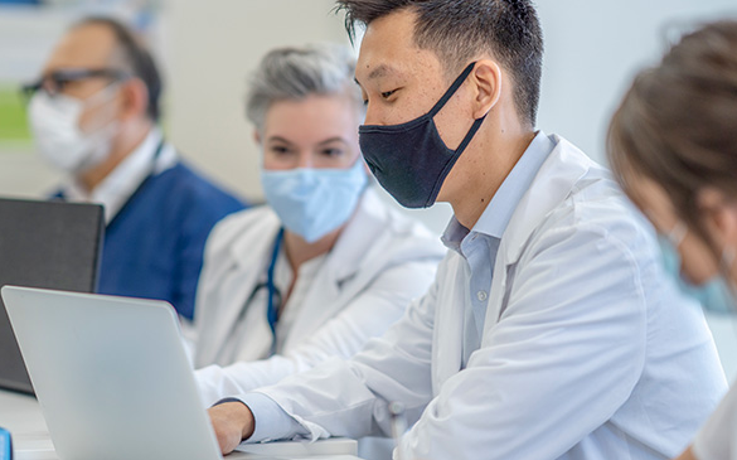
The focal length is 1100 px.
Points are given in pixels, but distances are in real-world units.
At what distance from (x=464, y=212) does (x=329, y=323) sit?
0.61m

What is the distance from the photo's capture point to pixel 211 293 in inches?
105

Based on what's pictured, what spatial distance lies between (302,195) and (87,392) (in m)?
1.01

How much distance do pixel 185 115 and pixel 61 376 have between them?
192cm

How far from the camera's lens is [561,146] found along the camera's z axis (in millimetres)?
1695

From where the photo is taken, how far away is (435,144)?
65.8 inches

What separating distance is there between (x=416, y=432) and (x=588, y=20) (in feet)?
6.26

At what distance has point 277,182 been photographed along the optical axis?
2.35m

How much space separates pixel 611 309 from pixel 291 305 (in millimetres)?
1124

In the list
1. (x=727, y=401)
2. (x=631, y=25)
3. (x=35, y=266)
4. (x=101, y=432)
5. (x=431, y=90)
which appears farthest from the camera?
(x=631, y=25)

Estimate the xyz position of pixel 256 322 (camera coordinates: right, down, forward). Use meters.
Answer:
(-0.26, 0.21, 2.52)

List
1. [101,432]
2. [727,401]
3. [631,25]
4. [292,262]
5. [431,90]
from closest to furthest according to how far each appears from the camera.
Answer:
[727,401], [101,432], [431,90], [292,262], [631,25]

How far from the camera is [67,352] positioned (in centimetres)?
138

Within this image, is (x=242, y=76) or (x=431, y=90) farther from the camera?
(x=242, y=76)

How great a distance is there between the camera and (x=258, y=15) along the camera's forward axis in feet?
10.4

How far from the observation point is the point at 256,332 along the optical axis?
2.50 metres

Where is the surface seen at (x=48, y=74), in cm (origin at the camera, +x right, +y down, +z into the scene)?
(-97, -47, 331)

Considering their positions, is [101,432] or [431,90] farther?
[431,90]

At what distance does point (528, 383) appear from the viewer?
1.41m

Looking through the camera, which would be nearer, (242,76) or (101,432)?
(101,432)

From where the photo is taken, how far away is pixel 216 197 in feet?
10.0

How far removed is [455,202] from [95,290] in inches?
29.1

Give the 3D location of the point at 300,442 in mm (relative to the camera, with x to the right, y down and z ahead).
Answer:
(-105, 329, 1692)
